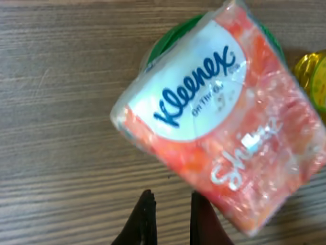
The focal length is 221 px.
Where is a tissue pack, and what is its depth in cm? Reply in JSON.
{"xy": [234, 116], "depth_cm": 7.3}
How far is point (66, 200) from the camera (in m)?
0.184
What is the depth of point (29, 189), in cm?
17.5
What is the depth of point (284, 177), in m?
0.084
